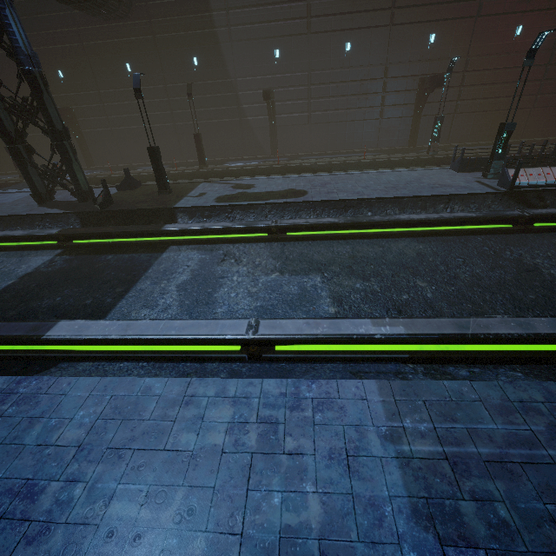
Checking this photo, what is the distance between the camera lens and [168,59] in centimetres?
2253

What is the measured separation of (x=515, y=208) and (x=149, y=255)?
16.0 metres

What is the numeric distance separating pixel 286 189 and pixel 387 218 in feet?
19.2

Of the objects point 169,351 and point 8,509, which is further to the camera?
point 169,351

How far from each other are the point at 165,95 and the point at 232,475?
28.5m

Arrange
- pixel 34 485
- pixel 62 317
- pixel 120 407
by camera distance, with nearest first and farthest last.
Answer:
pixel 34 485
pixel 120 407
pixel 62 317

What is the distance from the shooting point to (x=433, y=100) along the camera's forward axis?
22656 mm

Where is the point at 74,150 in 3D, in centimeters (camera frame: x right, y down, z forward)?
(-1088, -680, 1485)

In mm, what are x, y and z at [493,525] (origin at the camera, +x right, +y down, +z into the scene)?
(2293, 2636, 2965)

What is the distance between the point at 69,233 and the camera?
12609 millimetres

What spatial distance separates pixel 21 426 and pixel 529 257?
13992 millimetres

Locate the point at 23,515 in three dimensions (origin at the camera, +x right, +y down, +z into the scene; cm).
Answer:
(-303, 284, 332)

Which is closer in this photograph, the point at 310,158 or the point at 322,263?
the point at 322,263

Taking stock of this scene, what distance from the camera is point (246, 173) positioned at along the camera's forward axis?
19.4 metres

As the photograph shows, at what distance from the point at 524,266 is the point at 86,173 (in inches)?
1182

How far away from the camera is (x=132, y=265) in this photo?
11062mm

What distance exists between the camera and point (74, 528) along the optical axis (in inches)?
125

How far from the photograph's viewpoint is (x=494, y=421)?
388 cm

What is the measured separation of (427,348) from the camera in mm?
6176

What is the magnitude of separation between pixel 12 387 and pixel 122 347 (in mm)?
2107

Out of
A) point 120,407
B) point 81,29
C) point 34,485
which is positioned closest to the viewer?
point 34,485

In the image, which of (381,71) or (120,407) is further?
(381,71)

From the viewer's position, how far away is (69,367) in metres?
6.58
